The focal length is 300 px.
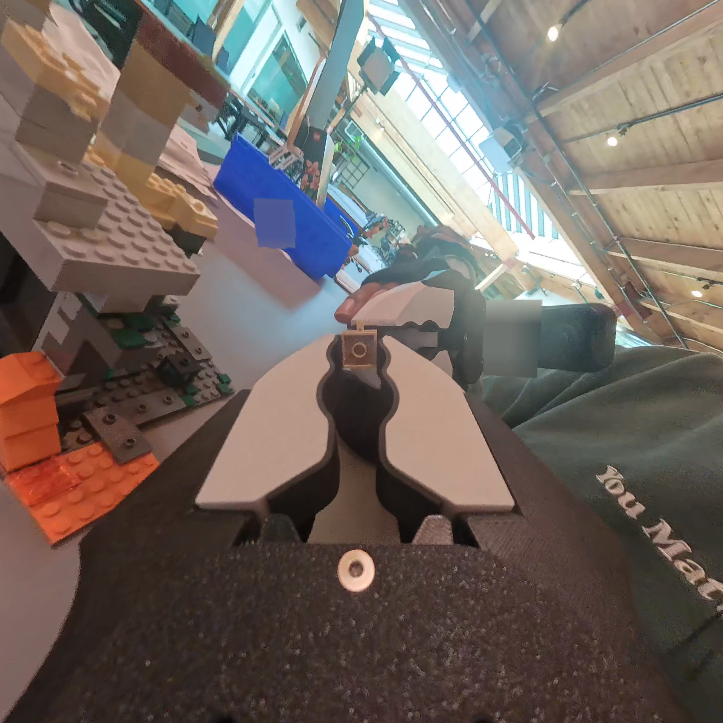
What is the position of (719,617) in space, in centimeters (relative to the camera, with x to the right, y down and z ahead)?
(18.3, 13.1, 15.5)

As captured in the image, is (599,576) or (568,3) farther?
(568,3)

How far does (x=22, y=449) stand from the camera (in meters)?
0.12

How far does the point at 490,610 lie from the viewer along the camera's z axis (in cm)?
4.5

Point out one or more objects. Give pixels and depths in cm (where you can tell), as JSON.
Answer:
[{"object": "grey studded plate", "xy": [117, 242], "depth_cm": 10.4}, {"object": "blue bin", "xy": [273, 211]}, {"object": "small tan square brick plate", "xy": [359, 349], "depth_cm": 14.0}]

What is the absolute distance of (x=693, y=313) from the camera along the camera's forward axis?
165.85 inches

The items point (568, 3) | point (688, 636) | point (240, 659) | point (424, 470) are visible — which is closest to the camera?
point (240, 659)

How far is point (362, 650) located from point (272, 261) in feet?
1.79

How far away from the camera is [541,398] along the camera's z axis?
36.4 cm

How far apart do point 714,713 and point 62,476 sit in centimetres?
30.4

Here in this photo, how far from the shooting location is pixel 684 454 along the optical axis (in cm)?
21.5

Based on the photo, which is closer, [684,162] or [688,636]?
[688,636]

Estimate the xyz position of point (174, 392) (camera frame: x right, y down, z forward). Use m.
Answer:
(-0.118, 0.019, 0.191)

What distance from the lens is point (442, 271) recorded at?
0.19 meters

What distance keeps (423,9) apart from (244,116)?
2.56m

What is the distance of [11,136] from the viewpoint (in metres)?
0.08

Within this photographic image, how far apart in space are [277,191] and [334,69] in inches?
25.54

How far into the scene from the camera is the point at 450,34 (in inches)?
145.79
